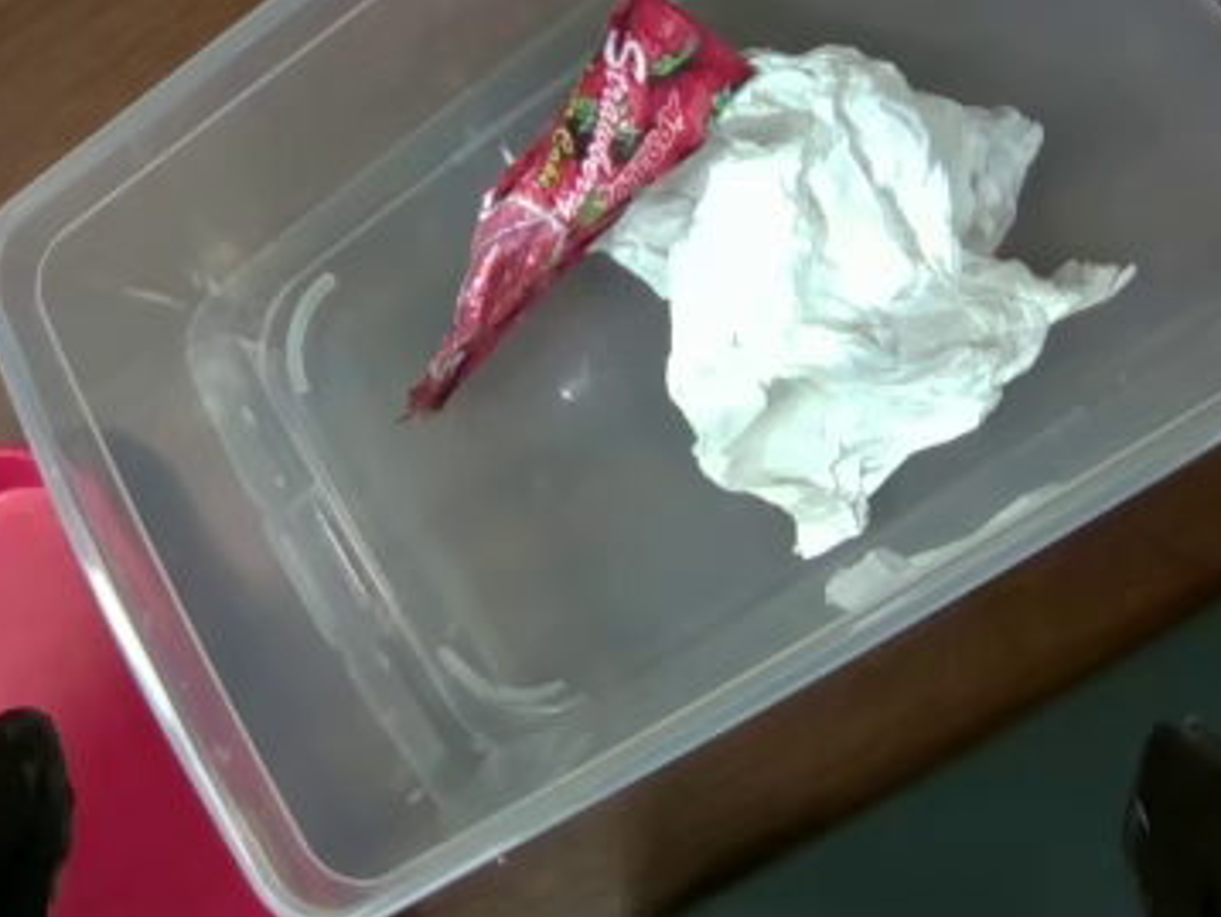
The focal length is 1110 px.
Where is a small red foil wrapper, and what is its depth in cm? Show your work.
Position in the image: (663, 73)
Edge pixels: (423, 411), (696, 20)
Size in the image = √((696 - 423)² + (411 - 20)²) = 477 px
Physical size ≈ 13.4 cm
Distance = focal length · physical size / size in the image = 1110 · 13.4 / 477 = 31.2 cm
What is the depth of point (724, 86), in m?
0.28
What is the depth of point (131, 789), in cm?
34.8
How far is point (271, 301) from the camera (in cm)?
35.1
